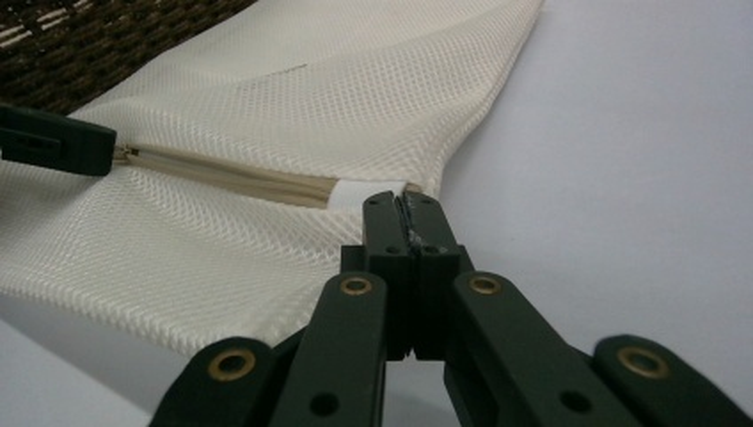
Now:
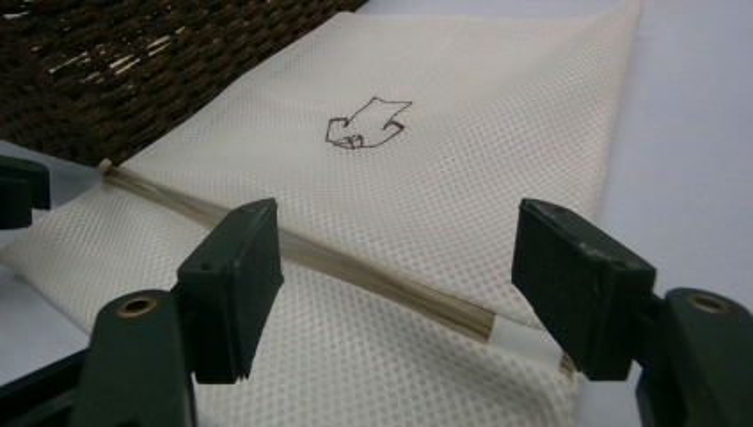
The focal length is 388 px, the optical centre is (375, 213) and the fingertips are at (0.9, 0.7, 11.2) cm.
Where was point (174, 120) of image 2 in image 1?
[79, 99]
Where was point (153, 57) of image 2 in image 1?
[48, 31]
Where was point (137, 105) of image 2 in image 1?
[32, 81]
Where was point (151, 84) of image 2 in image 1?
[47, 59]
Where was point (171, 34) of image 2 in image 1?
[68, 7]
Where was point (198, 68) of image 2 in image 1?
[103, 45]
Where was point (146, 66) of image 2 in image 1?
[39, 40]
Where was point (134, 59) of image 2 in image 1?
[23, 31]
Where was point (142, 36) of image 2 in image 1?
[32, 7]
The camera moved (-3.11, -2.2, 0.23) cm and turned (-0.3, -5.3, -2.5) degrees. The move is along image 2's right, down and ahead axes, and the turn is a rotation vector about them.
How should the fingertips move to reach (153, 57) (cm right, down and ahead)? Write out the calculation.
Same point in image 1: (48, 31)
Lens distortion: small
With the camera's turn undone = (48, 31) rotated by (0.3, 5.3, 2.5) degrees = (112, 29)
Shift in x = 112 - 153 = -41 px
Pixels from centre = 112 - 375 = -263 px
Depth = (focal length × move right - pixels from centre × move ahead) / shift = (388 × (-3.11) - (-263) × 0.23) / (-41) = (-1206.68 - (-60.49)) / (-41) = -1146.19 / (-41) = 28.0 cm
Right of the camera ≈ -16.2 cm
Down from the camera ≈ -11.3 cm
Offset = (right, down, depth) - fingertips = (-16.2, -11.3, 28.0) - (0.9, 0.7, 11.2) = (-17.1, -12.0, 16.8) cm
Between the fingers? no
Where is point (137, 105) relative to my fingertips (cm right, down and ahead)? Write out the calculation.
Same point in image 1: (32, 81)
Lens distortion: small
With the camera's turn undone = (32, 81) rotated by (0.3, 5.3, 2.5) degrees = (96, 75)
Shift in x = 96 - 137 = -41 px
Pixels from centre = 96 - 375 = -279 px
Depth = (focal length × move right - pixels from centre × move ahead) / shift = (388 × (-3.11) - (-279) × 0.23) / (-41) = (-1206.68 - (-64.17)) / (-41) = -1142.51 / (-41) = 27.9 cm
Right of the camera ≈ -17.3 cm
Down from the camera ≈ -7.8 cm
Offset = (right, down, depth) - fingertips = (-17.3, -7.8, 27.9) - (0.9, 0.7, 11.2) = (-18.2, -8.5, 16.7) cm
Between the fingers? no
